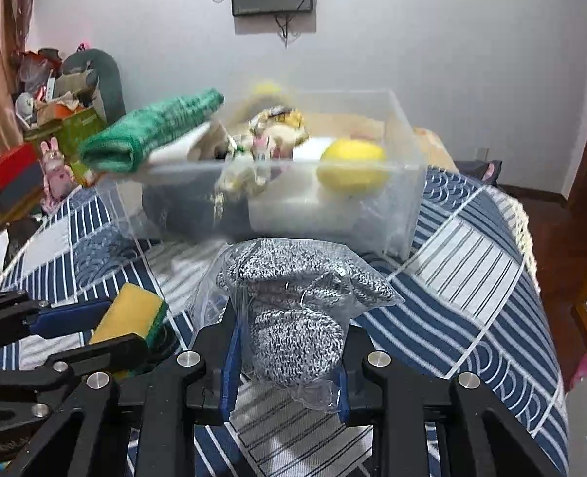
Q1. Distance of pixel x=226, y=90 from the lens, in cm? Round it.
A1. Looks like 145 centimetres.

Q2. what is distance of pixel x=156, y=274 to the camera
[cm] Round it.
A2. That's 22 centimetres.

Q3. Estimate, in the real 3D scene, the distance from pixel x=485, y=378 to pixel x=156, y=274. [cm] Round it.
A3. About 24 centimetres.

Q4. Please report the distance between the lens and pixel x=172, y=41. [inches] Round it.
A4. I'd say 50 inches.

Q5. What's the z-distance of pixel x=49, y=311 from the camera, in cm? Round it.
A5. I'd estimate 12 centimetres.

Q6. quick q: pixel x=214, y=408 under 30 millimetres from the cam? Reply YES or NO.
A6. NO

